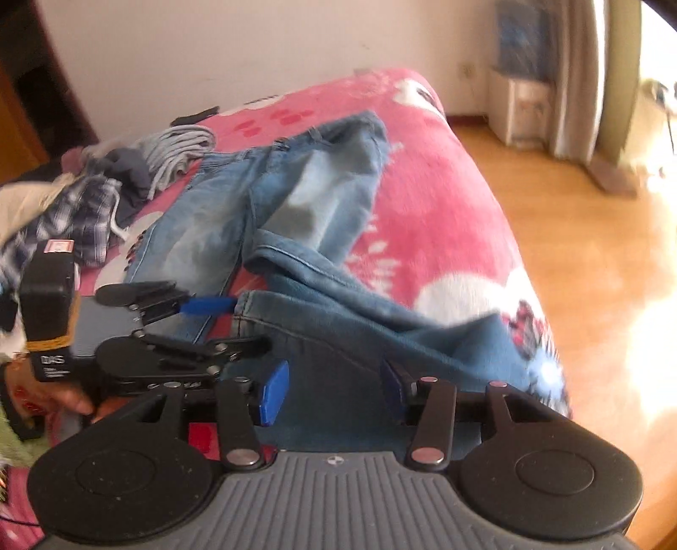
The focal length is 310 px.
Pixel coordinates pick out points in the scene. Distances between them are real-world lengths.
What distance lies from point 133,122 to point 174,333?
1850 mm

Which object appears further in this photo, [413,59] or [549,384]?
[413,59]

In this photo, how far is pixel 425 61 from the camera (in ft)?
3.840

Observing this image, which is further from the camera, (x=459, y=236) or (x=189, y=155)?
(x=189, y=155)

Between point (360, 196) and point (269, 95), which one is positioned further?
point (269, 95)

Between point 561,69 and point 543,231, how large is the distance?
0.762 meters

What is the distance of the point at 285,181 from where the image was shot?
1.252 ft

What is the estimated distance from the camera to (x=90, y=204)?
1.240 ft

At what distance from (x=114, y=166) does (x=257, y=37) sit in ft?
3.938

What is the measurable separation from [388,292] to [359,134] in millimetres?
257

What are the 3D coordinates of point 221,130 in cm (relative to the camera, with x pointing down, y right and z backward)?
(-39.1, -27.8, -66.3)

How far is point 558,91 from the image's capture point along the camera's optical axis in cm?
89.8

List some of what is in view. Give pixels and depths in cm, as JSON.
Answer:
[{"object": "pink patterned bed cover", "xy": [431, 211], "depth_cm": 33.8}, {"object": "white cabinet", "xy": [524, 110], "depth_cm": 106.7}, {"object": "wooden floor", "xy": [592, 237], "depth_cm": 83.8}]

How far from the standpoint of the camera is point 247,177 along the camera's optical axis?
17.48 inches

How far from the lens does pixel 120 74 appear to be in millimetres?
1152

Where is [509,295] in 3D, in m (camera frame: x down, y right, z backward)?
(0.005, 0.159, -0.261)

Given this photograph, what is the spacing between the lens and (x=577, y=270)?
78.3cm

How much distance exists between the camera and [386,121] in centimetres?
49.8
